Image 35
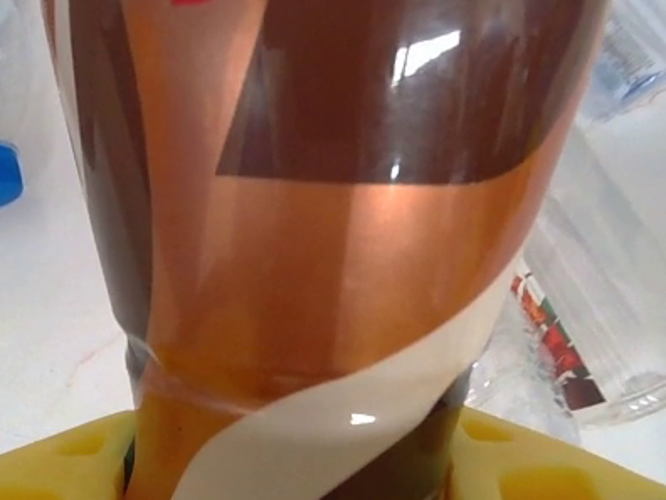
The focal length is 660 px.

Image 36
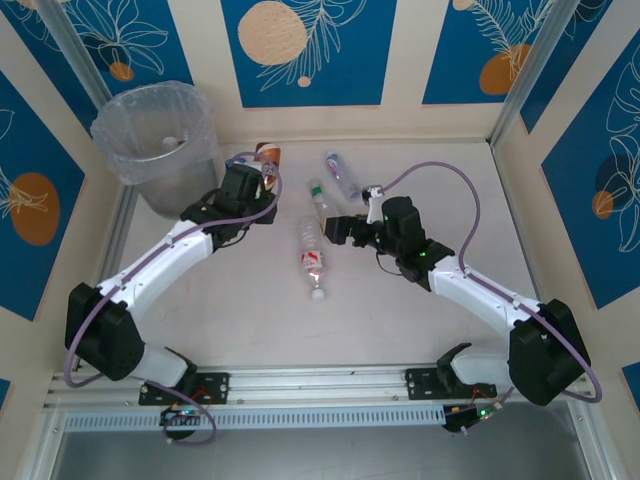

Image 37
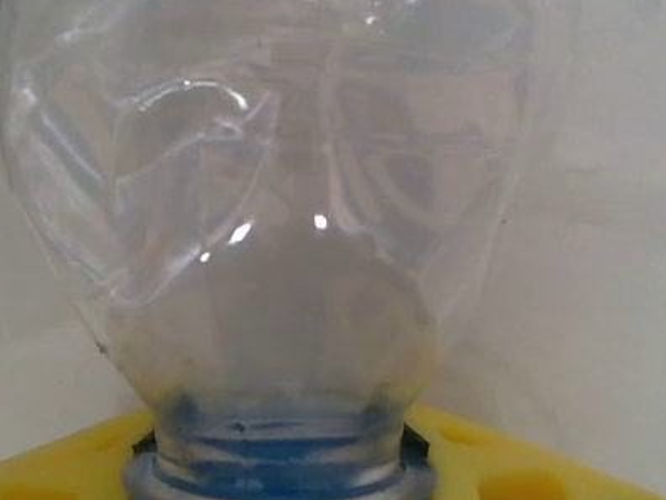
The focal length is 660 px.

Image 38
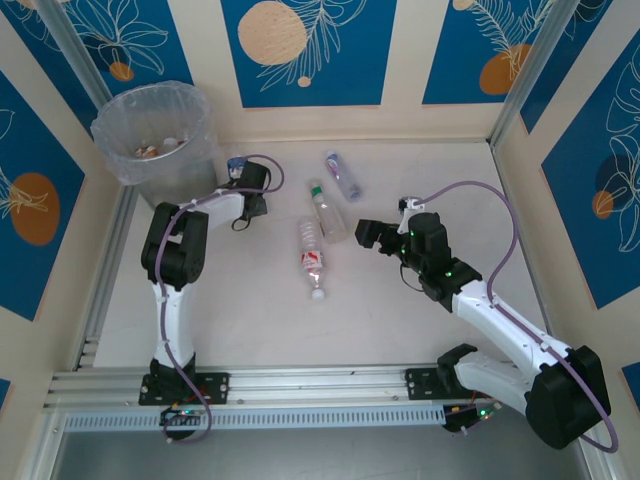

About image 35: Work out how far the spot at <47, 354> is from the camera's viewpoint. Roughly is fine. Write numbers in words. Eleven inches.
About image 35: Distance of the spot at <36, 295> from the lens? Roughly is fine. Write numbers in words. Eleven inches.
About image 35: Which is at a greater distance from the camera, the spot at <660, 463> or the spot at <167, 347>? The spot at <660, 463>.
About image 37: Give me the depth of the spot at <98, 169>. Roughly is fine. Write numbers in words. Four inches.
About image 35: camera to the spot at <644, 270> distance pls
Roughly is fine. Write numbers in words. Eleven inches.
